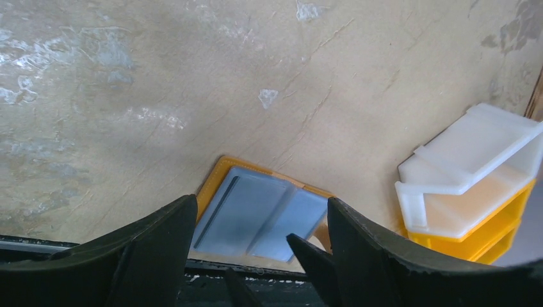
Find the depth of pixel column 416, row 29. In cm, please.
25.5
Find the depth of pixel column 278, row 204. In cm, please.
27.8
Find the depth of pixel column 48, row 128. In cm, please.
16.8
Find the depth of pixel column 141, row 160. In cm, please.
20.4
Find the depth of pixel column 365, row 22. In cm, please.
22.8
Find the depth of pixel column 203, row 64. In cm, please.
18.9
